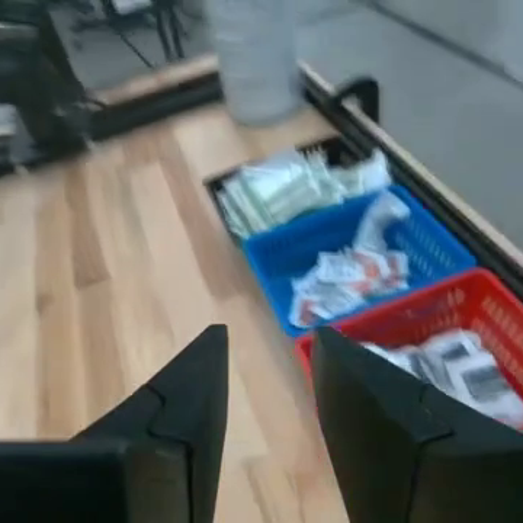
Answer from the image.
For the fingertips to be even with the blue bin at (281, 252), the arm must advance 30.7 cm.
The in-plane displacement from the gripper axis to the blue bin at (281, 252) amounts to 3.6 cm to the right and 8.4 cm down.
